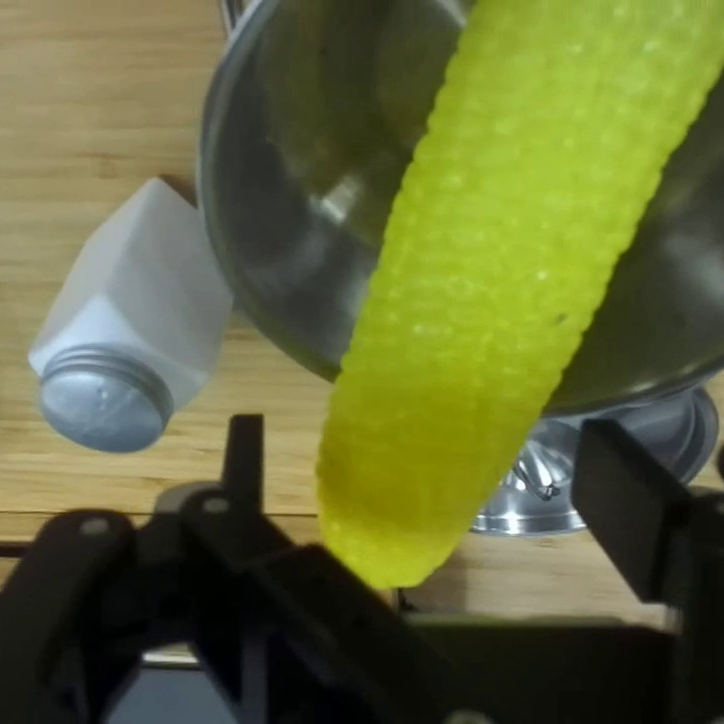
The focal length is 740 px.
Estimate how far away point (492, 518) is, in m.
0.307
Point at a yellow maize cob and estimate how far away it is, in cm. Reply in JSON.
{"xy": [579, 78], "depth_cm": 11.6}
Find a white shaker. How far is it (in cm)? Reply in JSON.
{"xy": [124, 353], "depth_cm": 17.0}
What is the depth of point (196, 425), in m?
0.292
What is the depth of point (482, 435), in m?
0.142
